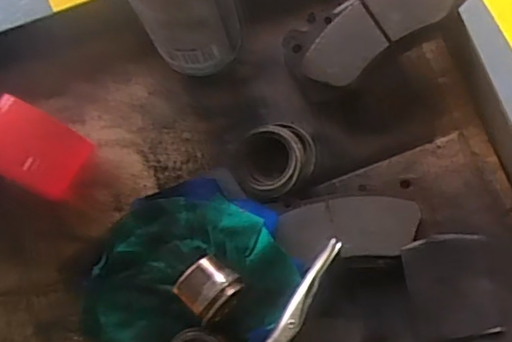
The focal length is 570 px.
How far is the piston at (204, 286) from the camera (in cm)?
38.1
